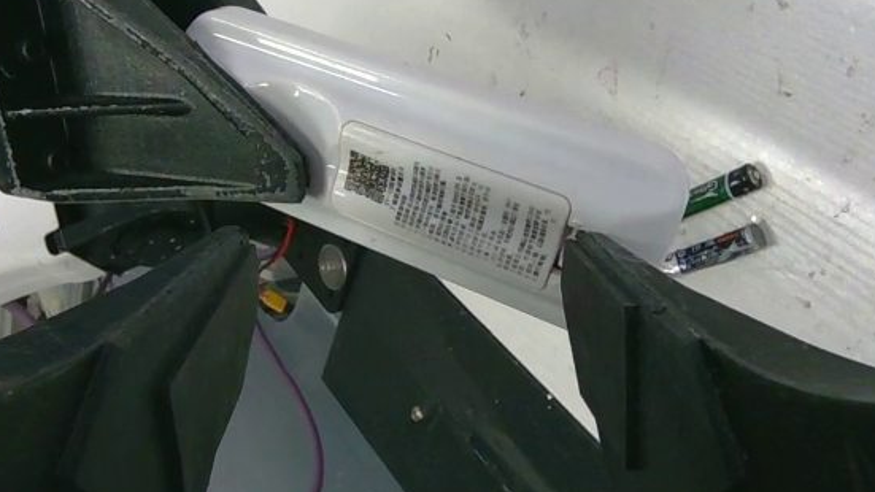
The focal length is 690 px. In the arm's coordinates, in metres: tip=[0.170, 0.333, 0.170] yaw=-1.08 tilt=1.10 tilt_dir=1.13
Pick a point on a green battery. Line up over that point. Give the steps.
Green battery: pixel (732, 184)
Spot straight below the gripper: (448, 233)
Error right in the picture ≈ -0.001 m
Error up in the picture ≈ 0.000 m
Picture right, in the arm's axes = (cos(yaw), sin(yaw)) = (cos(-1.08), sin(-1.08)) = (0.471, -0.882)
Picture up, in the arm's axes = (-sin(yaw), cos(yaw)) = (0.882, 0.471)
Move = error right × picture right + error up × picture up = -0.001 × (0.471, -0.882) + 0.000 × (0.882, 0.471) = (0.000, 0.001) m
Goal = tip + move = (0.170, 0.333) + (0.000, 0.001) = (0.170, 0.334) m
Length of the move = √(0.000² + 0.001²) = 0.001 m
Lined up to begin with (within 0.02 m)? 0.001 < 0.02, so yes
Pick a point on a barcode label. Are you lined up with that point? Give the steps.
Barcode label: pixel (458, 208)
Spot straight below the gripper: (448, 233)
Error right in the picture ≈ 0.002 m
Error up in the picture ≈ 0.006 m
Picture right, in the arm's axes = (cos(yaw), sin(yaw)) = (cos(-1.08), sin(-1.08)) = (0.471, -0.882)
Picture up, in the arm's axes = (-sin(yaw), cos(yaw)) = (0.882, 0.471)
Move = error right × picture right + error up × picture up = 0.002 × (0.471, -0.882) + 0.006 × (0.882, 0.471) = (0.006, 0.001) m
Goal = tip + move = (0.170, 0.333) + (0.006, 0.001) = (0.176, 0.334) m
Length of the move = √(0.006² + 0.001²) = 0.006 m
Lined up (within 0.02 m)? 0.006 < 0.02, so yes
